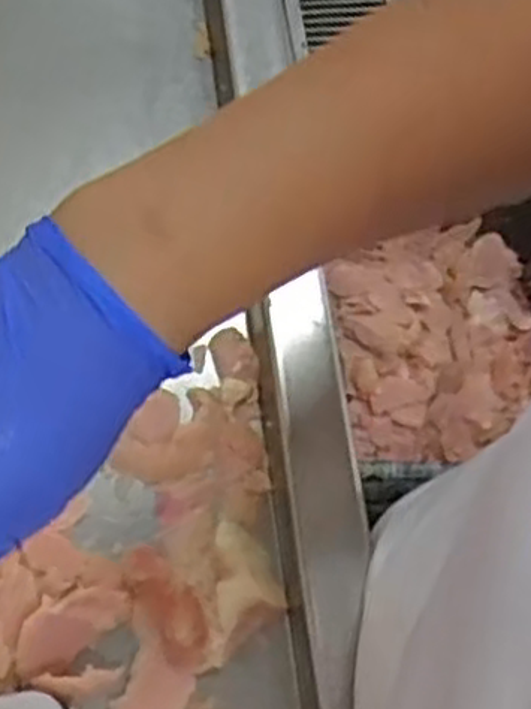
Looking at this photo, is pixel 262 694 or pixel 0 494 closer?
pixel 0 494

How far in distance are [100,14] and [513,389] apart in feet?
2.178

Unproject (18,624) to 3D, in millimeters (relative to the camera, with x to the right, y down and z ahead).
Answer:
(-125, 135, 511)

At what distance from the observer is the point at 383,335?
1046mm

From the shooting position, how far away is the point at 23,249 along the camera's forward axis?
286 millimetres

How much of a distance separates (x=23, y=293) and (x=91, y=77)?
0.412 m

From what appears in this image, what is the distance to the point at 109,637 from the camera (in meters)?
0.529

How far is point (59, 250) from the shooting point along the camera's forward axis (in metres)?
0.276

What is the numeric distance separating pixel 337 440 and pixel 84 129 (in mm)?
272

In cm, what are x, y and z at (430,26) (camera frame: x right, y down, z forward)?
(5.4, -10.7, 32.1)

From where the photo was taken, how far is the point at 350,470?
53.3 cm

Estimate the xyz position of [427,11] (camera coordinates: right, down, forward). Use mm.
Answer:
(53, -114, 325)

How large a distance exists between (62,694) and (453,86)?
1.155 ft

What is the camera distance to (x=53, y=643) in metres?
0.517

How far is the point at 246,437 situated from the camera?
56.4cm

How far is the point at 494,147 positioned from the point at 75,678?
1.086ft

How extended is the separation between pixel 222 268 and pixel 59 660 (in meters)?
0.306

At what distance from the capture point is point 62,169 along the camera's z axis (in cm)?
63.8

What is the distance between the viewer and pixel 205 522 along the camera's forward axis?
21.65 inches
